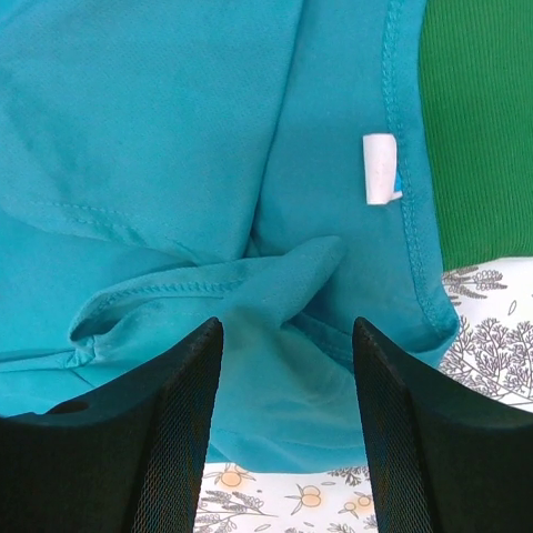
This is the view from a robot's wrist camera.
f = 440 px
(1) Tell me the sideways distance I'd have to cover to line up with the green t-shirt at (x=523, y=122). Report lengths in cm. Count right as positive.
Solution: 9
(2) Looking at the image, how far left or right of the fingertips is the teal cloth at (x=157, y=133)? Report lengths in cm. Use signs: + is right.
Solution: -5
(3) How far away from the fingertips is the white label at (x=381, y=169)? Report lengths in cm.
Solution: 7
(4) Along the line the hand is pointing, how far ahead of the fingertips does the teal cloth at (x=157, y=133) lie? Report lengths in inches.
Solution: 3
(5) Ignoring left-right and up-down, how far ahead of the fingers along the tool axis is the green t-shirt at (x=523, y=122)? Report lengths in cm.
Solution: 7
